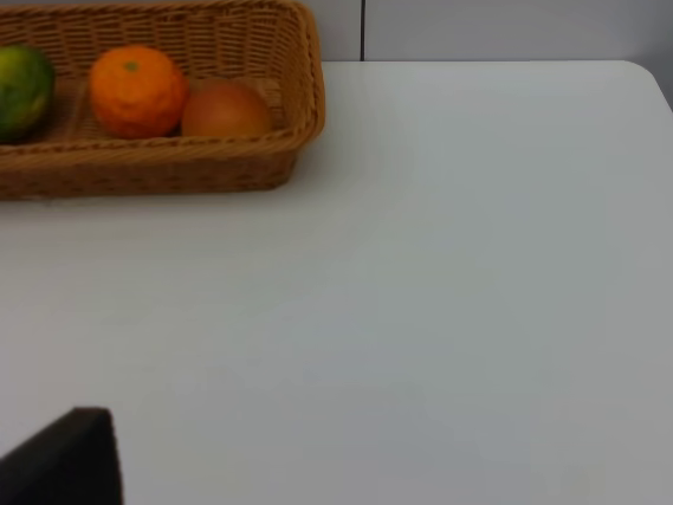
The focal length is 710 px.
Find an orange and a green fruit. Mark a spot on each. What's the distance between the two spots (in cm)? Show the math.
Orange: pixel (137, 86), depth ≈ 52.1 cm
Green fruit: pixel (27, 72), depth ≈ 51.9 cm
Gap in the image plane ≈ 7.9 cm
Depth gap = 52.1 - 51.9 = 0.2 cm
Distance = √(gap in the image plane² + depth gap²) = √(7.9² + 0.2²) = 7.9 cm
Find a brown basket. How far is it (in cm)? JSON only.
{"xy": [258, 41], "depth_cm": 61.3}
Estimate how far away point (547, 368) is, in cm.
43.5
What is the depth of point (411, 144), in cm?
58.3
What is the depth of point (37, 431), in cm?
40.5
